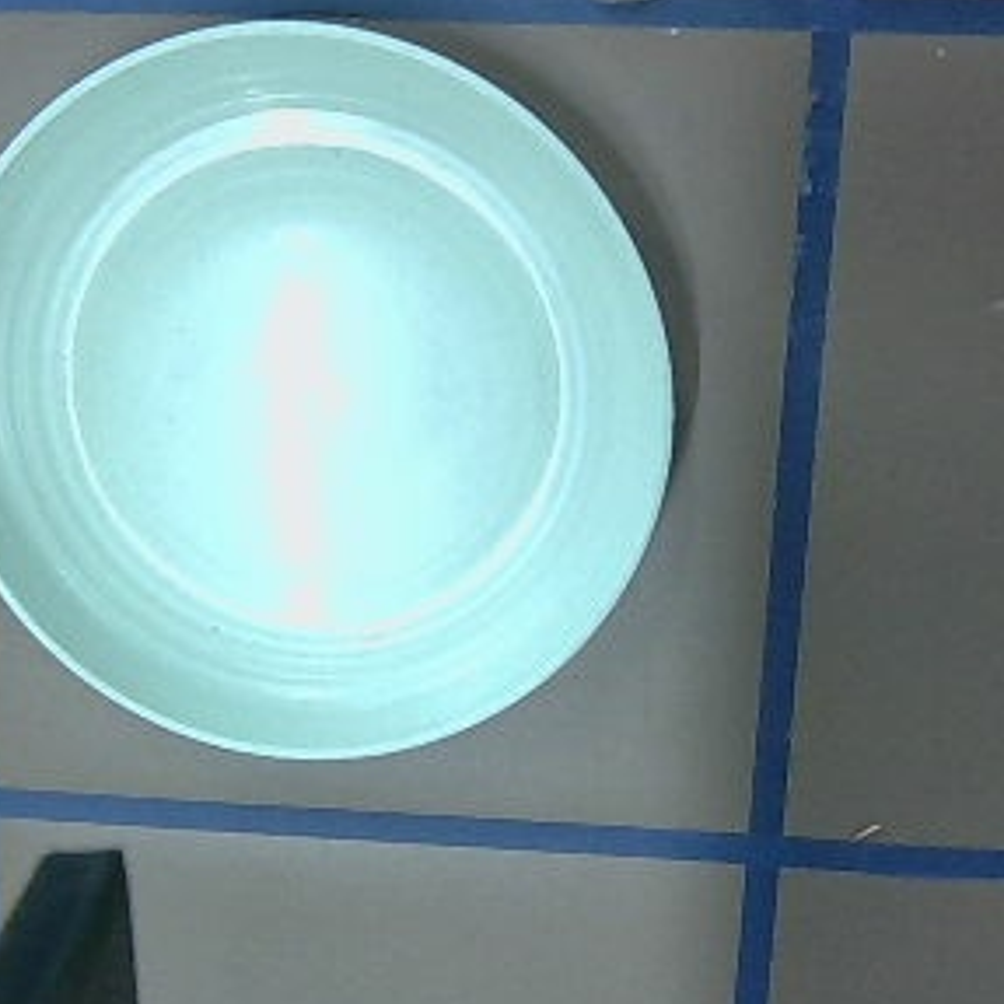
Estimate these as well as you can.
Question: Which way must the mint-green plate near column 302, row 365 move to be centred horizontally in the photo, right or left?
a) left b) right
Answer: b

Question: From this view, does the mint-green plate near column 302, row 365 appear narrower than 9.8 cm?
a) No b) Yes
Answer: a

